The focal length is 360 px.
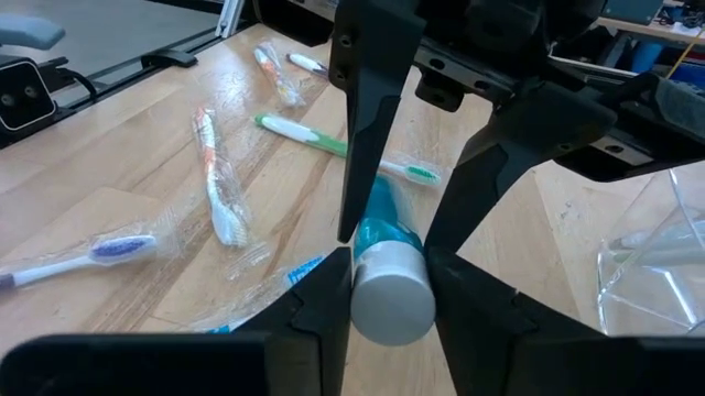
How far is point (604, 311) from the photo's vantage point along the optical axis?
0.222m

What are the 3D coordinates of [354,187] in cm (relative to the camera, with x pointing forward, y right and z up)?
(12.3, 0.0, 0.4)

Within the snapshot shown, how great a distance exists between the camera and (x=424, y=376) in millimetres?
176

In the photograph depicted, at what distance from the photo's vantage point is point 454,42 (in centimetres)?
13.4

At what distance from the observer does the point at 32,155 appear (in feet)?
0.865

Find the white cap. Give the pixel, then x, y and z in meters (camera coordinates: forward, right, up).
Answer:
(392,296), at (0.091, 0.010, -0.025)

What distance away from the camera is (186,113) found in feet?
1.121

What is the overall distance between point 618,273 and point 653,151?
15.6 cm

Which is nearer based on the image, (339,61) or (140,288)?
(339,61)

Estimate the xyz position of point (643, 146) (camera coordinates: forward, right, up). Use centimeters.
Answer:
(13.3, 10.9, 2.0)

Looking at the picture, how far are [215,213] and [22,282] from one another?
0.328ft

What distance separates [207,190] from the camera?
0.822 ft

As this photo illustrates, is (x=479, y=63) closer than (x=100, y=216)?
Yes

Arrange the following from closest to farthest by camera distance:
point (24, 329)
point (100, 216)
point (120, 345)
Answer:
1. point (120, 345)
2. point (24, 329)
3. point (100, 216)

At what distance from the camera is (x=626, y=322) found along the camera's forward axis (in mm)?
217

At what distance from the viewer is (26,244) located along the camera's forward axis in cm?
20.2

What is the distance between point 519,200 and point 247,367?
1.016ft

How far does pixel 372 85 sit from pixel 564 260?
0.212 meters
